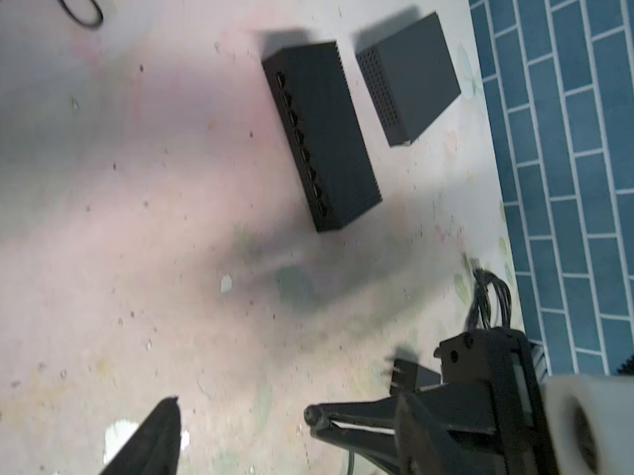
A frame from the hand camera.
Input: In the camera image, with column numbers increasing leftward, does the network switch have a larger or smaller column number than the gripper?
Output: smaller
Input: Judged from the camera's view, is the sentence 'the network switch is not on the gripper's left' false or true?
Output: true
